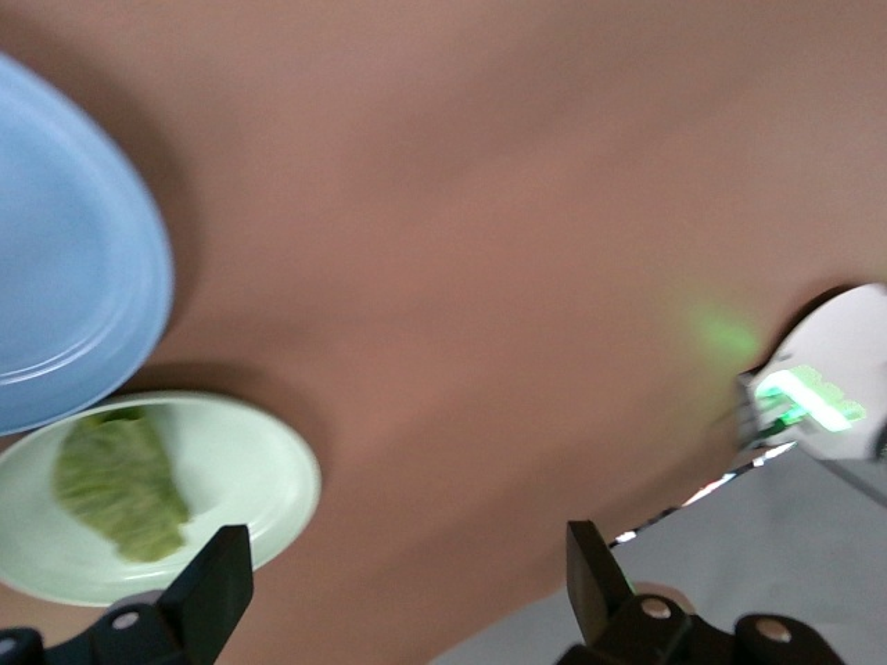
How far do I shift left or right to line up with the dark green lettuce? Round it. Left: 19cm.
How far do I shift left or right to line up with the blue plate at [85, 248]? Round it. Left: 16cm.
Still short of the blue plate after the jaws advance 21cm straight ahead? No.
